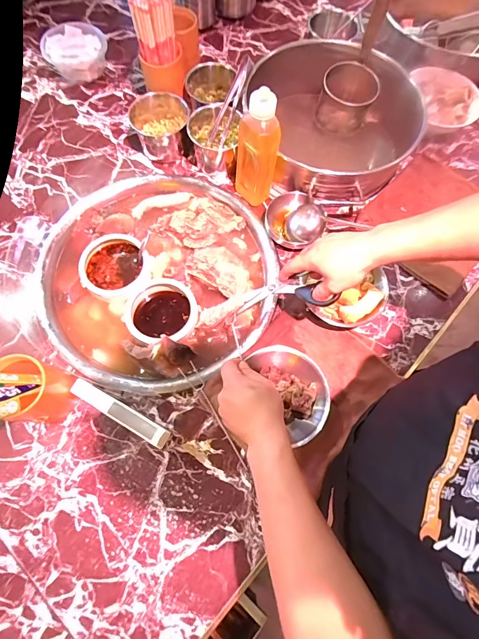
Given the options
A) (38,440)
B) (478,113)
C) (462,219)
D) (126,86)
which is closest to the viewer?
(462,219)

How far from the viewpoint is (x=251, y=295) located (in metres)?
0.589

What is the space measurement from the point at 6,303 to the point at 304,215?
56.5 cm

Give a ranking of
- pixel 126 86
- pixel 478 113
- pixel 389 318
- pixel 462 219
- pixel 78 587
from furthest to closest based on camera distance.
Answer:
pixel 126 86, pixel 478 113, pixel 389 318, pixel 78 587, pixel 462 219

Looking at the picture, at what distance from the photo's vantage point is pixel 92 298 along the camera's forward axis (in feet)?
2.112

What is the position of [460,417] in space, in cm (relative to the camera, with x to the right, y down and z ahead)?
(18.4, 8.2, 28.7)

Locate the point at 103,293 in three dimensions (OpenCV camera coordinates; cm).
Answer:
(-24.9, -4.7, 63.0)

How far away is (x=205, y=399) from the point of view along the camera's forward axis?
0.559 m

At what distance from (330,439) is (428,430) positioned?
0.263m

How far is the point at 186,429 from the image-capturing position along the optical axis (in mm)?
556

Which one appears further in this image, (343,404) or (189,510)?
(343,404)

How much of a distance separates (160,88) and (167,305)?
46.5cm

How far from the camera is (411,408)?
358 millimetres

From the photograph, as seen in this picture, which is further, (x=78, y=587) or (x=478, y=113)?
(x=478, y=113)

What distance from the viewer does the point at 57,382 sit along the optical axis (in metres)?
0.517

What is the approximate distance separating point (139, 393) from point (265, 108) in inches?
19.29

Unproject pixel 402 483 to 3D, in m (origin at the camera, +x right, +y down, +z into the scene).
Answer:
(0.145, 0.146, 0.306)

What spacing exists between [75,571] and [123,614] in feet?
0.289

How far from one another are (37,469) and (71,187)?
1.767 ft

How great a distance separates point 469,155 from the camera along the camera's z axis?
754mm

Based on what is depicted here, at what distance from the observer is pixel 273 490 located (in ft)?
1.212

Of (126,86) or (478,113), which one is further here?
(126,86)

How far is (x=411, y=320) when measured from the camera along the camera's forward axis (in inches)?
24.78
